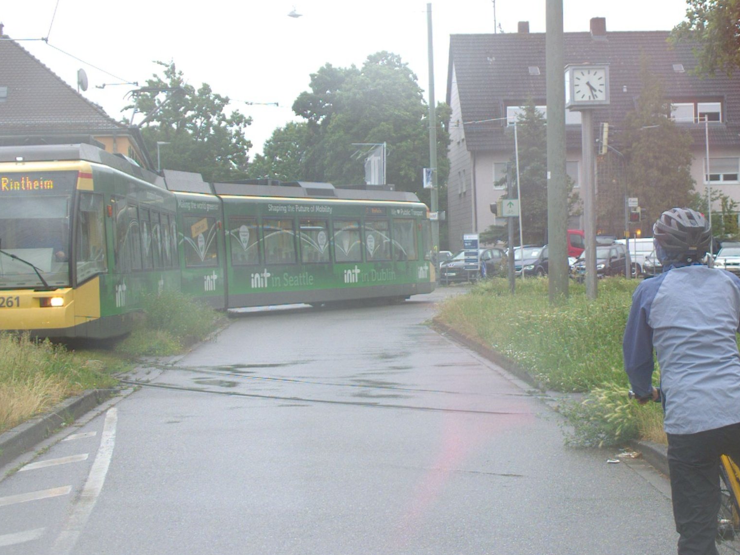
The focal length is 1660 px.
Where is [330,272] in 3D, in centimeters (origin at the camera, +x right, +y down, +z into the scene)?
(-106, -11, 4374)

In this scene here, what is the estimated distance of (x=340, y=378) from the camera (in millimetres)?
19687

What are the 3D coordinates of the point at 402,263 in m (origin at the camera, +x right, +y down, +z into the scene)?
(0.92, -0.41, 47.43)

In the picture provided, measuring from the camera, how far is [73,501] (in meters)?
9.01

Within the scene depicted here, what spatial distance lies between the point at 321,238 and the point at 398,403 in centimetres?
2765

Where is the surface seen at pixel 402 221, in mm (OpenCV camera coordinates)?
(924, -1604, 47488)

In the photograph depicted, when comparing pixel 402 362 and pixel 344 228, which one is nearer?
pixel 402 362

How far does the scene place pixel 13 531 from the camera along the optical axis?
8.84 metres

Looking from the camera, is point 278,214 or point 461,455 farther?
point 278,214

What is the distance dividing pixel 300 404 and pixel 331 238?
2767 centimetres

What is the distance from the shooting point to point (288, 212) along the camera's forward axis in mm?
42185

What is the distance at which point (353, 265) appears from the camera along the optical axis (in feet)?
147

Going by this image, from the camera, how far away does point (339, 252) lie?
1749 inches

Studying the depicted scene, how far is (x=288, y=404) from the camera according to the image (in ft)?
54.3

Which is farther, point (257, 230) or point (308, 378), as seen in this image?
point (257, 230)

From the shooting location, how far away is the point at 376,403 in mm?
15931

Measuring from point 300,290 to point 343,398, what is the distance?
83.8ft

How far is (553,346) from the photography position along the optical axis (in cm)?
1997

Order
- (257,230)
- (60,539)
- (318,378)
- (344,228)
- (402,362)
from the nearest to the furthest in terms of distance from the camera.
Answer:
(60,539), (318,378), (402,362), (257,230), (344,228)

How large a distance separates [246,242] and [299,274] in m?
2.55

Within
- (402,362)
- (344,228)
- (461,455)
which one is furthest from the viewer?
(344,228)

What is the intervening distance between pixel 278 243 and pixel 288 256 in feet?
1.90

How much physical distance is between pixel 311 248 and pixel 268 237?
188cm
